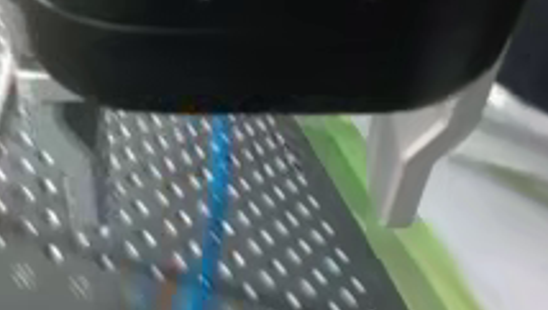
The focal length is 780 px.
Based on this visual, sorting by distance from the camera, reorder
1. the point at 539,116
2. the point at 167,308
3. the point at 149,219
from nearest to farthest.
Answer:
1. the point at 167,308
2. the point at 149,219
3. the point at 539,116

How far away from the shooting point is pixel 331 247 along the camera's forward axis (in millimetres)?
366

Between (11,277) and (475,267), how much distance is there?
0.256 meters

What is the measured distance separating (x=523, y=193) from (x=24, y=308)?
16.03 inches

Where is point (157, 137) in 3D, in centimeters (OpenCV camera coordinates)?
(-5.7, -0.9, 37.8)

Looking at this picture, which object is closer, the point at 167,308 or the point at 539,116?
the point at 167,308

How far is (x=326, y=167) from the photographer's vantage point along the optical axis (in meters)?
0.439

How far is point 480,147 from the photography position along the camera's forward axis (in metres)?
0.609

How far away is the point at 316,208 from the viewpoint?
39.2cm

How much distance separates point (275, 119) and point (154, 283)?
0.200 m

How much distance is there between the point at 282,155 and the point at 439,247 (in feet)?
0.311

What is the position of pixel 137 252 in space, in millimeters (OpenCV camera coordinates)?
(-52, 37, 292)

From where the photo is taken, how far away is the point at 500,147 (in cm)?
64.3

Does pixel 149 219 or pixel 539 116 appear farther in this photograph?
pixel 539 116

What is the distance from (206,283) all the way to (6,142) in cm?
10.2

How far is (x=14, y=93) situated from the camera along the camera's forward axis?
0.242m

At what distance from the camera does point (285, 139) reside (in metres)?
0.445

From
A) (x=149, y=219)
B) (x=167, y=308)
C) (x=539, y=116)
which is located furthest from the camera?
(x=539, y=116)

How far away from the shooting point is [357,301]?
337 millimetres

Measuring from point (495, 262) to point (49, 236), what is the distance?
258mm

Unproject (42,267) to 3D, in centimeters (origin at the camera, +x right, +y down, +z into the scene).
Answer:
(-7.9, 3.9, 25.9)

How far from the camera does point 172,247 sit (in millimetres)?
306
